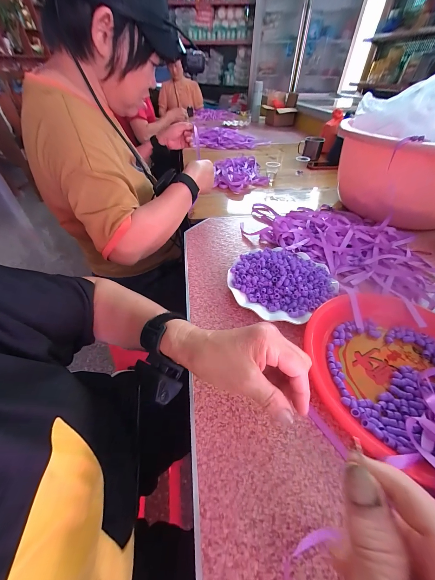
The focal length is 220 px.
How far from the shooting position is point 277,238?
0.491m

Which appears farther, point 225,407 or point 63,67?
point 63,67

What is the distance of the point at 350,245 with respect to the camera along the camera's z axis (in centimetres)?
46.4

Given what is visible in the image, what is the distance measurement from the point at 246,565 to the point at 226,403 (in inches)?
4.86

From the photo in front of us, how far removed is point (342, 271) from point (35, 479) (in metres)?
0.499

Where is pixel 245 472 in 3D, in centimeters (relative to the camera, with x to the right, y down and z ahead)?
(2.7, 18.1, 22.1)

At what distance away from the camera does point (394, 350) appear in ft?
1.005

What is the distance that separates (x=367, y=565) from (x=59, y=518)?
0.213m

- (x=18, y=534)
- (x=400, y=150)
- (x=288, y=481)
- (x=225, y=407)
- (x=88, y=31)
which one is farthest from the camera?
(x=400, y=150)

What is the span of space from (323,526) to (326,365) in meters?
0.152

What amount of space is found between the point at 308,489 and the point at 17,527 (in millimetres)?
235

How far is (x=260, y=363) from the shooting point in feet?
0.664

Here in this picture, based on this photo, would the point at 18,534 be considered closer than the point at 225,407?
Yes

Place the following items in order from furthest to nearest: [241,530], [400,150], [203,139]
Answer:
[203,139]
[400,150]
[241,530]

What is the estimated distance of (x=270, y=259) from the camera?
16.10 inches

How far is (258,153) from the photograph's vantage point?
110.1cm

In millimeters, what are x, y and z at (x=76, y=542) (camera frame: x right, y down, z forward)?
(-112, 201, 178)

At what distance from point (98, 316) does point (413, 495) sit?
1.111ft

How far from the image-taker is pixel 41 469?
0.179 meters

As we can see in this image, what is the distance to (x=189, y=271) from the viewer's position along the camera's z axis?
17.43 inches

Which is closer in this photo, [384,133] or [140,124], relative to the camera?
[384,133]

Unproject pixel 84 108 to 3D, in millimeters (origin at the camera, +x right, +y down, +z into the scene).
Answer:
(-237, -322, 397)

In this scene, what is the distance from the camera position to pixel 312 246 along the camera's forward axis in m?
0.475
